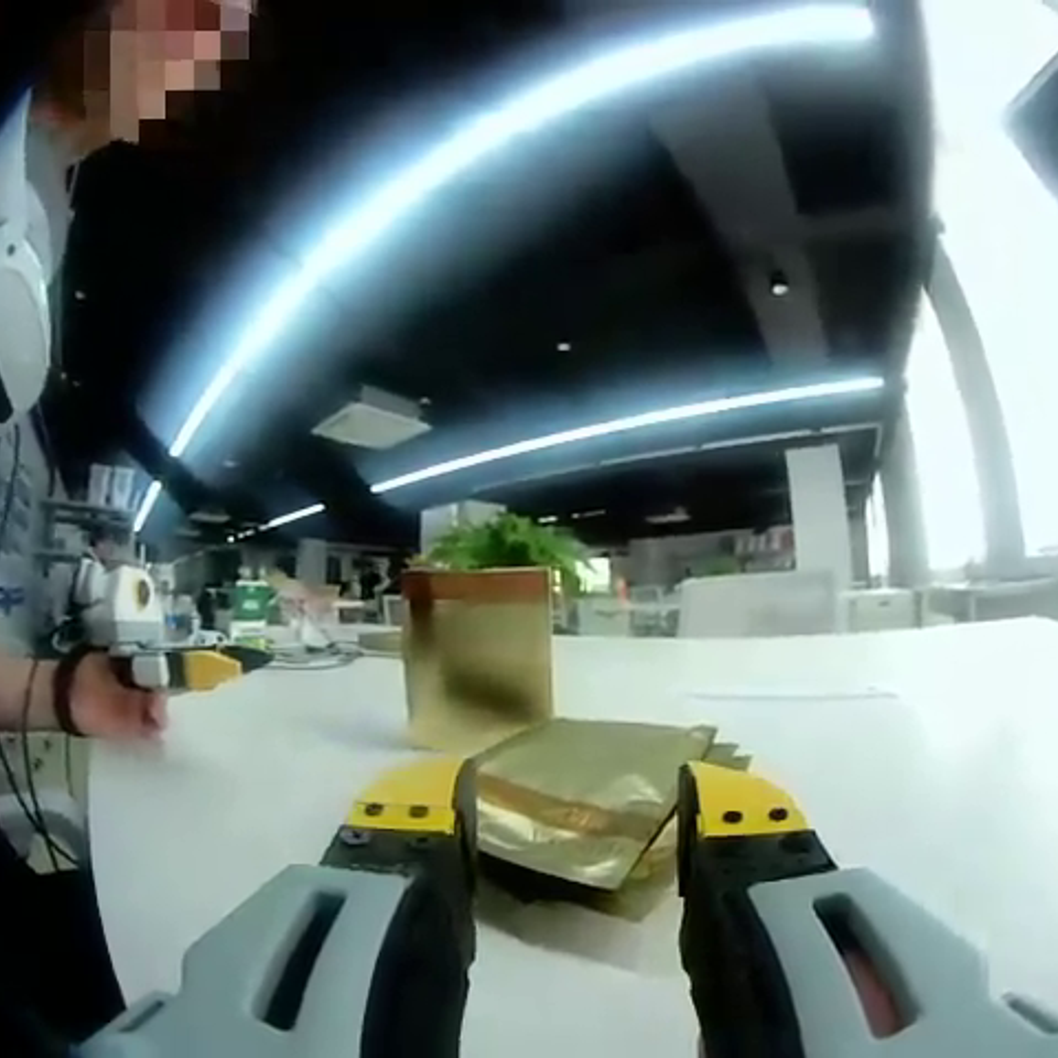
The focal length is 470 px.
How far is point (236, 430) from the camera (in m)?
3.623
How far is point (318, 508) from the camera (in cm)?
533.3
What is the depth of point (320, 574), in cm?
522.3
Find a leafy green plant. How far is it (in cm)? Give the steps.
Location: (508, 543)
Edges: (440, 533), (590, 561)
Size in the image = √((590 − 440)² + (561 − 533)²) = 153 px
Real size ≈ 34.1 cm
Distance from the camera = focal length × real size ÷ size in the image = 470 × 34.1 ÷ 153 = 104.8 cm
